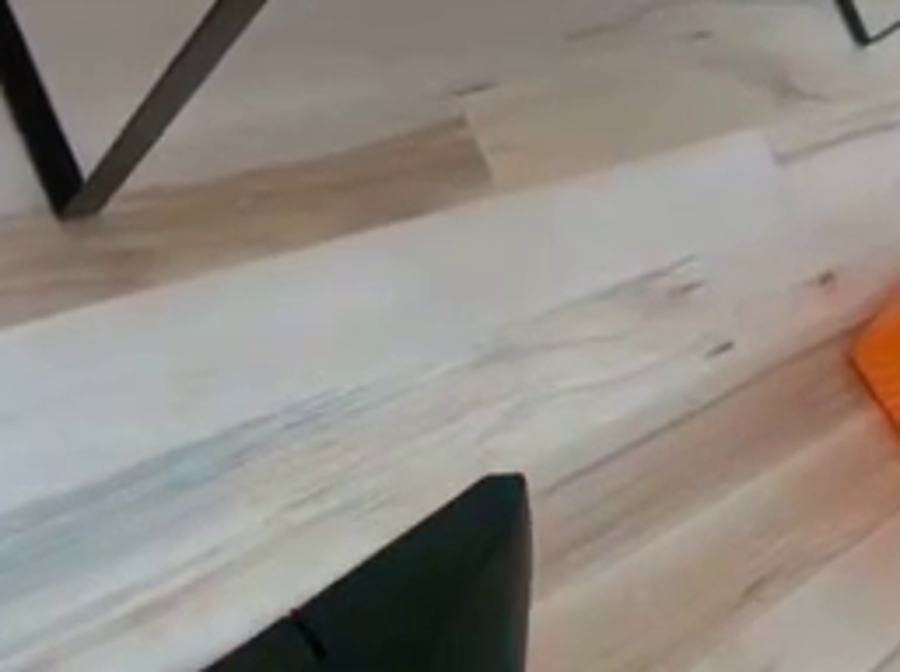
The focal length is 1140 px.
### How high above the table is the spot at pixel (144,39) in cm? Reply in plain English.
It's 0.0 centimeters up.

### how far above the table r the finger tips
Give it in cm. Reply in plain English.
The tips are 22.7 centimeters up.

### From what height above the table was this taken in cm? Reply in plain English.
The camera is at 30.7 centimeters.

